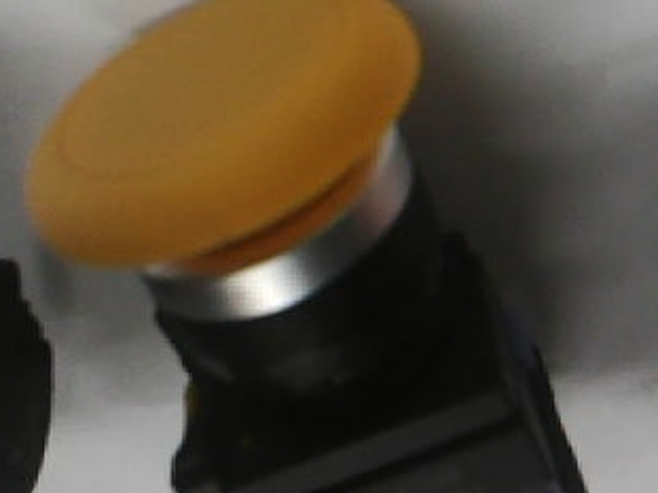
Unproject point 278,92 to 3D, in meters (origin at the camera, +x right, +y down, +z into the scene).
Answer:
(-0.004, -0.013, 0.089)

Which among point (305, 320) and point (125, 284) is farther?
point (125, 284)

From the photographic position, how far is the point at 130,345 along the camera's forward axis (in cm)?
13.4

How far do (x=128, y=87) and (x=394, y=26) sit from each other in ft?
0.086

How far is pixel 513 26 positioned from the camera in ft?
0.371

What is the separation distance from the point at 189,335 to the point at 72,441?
0.047 m

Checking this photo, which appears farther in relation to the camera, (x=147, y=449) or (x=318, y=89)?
(x=147, y=449)

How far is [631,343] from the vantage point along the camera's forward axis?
138 mm

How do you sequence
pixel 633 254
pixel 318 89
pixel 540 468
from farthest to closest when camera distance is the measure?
pixel 633 254, pixel 540 468, pixel 318 89

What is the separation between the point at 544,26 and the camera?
0.371ft

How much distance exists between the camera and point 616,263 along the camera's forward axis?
131 millimetres

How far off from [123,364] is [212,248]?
48 millimetres

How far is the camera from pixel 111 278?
128 millimetres

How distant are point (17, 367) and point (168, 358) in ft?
0.121

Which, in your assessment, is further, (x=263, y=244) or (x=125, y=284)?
(x=125, y=284)

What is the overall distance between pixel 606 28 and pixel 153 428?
77mm

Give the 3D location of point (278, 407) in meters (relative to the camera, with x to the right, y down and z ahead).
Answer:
(-0.005, 0.016, 0.108)

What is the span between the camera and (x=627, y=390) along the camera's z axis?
14.2 cm

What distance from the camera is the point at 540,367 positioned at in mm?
129

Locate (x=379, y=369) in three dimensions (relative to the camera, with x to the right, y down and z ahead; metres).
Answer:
(0.005, 0.012, 0.104)

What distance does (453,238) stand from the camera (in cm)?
12.2

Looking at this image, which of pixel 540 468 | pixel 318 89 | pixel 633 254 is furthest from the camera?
pixel 633 254
